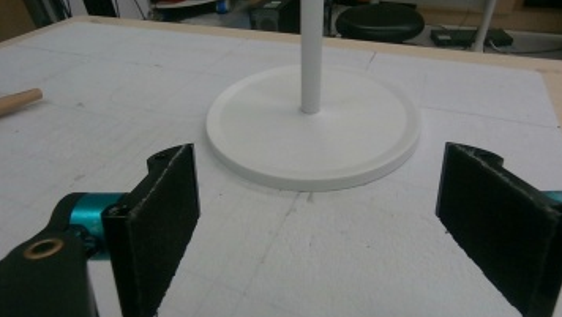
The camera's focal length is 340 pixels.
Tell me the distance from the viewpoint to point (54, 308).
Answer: about 1.9 in
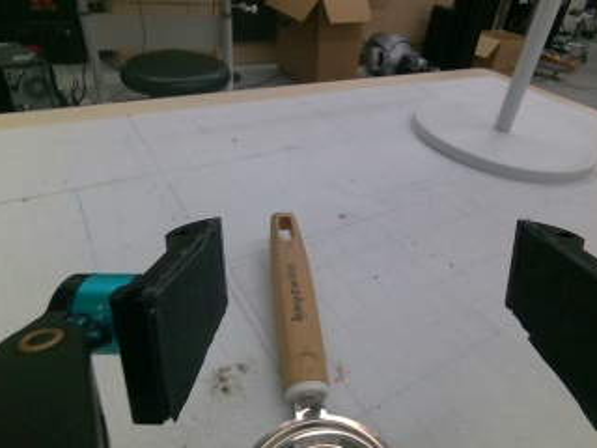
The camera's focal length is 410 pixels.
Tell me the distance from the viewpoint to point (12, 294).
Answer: about 9.4 in
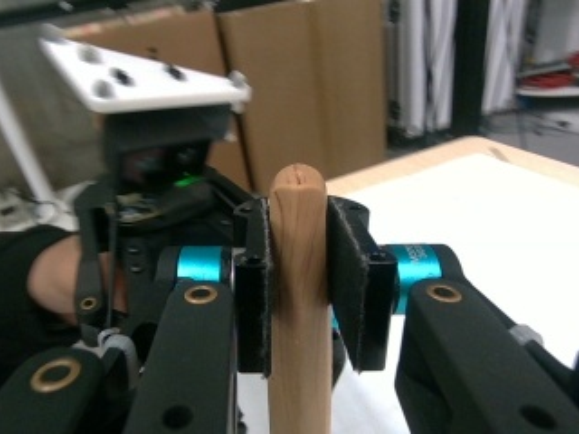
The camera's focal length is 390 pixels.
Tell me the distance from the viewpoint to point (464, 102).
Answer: about 54.8 in
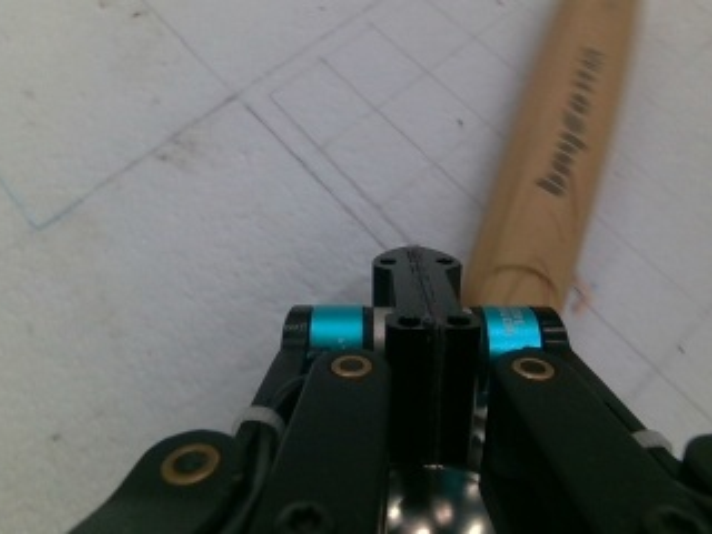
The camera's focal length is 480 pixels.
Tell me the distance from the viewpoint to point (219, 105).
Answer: about 5.5 in
